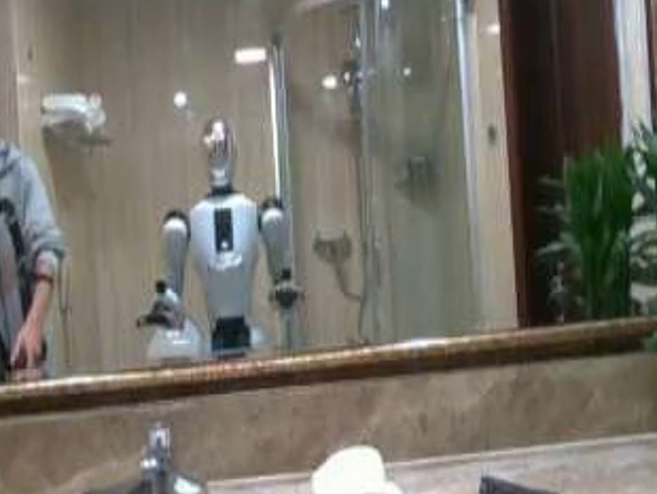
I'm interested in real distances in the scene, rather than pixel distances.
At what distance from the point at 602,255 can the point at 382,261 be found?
2.28 m

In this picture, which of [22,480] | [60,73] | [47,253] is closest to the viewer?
[22,480]

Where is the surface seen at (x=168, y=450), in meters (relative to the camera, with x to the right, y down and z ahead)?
(-0.293, 0.277, 1.223)

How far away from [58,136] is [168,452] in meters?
2.51

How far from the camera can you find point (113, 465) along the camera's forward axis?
1301mm

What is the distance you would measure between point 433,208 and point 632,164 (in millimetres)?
2336

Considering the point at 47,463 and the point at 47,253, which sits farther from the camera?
the point at 47,253

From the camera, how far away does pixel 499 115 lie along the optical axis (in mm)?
2766

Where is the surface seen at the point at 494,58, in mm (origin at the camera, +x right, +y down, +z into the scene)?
(651, -559, 2782)

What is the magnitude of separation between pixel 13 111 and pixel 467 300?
208.3 cm

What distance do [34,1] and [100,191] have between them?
0.93 metres

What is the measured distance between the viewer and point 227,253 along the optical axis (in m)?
2.63

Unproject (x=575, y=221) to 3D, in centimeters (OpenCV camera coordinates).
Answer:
(52.6, -4.0, 151.4)

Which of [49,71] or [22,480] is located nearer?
[22,480]

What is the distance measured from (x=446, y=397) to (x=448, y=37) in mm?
2497

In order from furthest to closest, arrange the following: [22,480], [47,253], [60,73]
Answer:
[60,73] > [47,253] > [22,480]

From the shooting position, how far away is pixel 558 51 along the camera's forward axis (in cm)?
234.8

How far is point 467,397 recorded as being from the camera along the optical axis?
1.34m

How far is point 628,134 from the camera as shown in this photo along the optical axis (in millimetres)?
1716

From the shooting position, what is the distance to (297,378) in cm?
131.1

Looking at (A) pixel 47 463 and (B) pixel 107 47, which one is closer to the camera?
(A) pixel 47 463

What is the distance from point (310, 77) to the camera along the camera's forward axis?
3.79 metres

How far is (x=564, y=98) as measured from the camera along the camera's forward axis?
231.0 centimetres
